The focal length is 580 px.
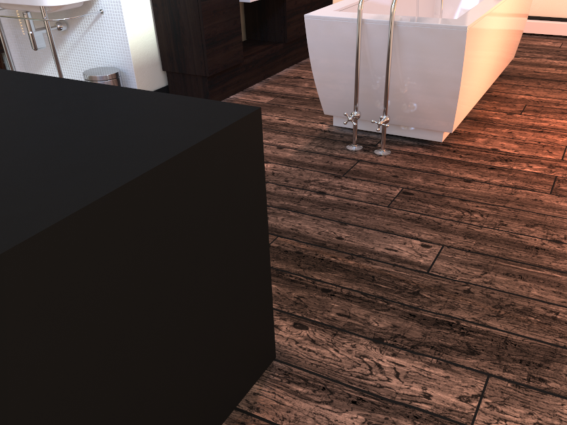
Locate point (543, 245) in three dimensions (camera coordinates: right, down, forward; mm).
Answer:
(989, 125, 2196)

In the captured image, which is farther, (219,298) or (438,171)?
(438,171)

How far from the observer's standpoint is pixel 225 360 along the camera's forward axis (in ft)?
4.68

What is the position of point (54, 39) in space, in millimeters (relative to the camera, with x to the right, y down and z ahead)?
(-1471, -1111, 3795)

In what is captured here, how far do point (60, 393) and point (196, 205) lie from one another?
1.35 ft

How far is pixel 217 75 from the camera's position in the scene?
3.78 metres

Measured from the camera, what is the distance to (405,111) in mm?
3025

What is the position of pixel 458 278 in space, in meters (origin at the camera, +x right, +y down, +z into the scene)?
(0.61, 0.23, 2.03)

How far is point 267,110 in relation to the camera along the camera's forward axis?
3.69 meters

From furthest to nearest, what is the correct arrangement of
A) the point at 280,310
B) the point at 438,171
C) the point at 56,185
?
1. the point at 438,171
2. the point at 280,310
3. the point at 56,185

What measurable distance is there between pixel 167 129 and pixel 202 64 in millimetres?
2605

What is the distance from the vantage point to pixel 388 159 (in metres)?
2.96

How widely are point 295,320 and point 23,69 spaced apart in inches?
125

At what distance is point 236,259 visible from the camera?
1.34 meters

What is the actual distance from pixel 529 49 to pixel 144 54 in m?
3.23

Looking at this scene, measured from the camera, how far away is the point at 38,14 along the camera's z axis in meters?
3.76

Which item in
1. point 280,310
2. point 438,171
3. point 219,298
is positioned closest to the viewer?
point 219,298

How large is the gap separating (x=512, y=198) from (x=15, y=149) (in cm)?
209

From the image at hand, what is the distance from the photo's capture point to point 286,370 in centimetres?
167

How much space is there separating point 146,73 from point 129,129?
2703 mm

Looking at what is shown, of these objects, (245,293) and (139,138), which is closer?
(139,138)

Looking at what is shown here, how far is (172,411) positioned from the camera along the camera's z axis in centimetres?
126

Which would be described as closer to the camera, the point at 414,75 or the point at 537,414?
the point at 537,414
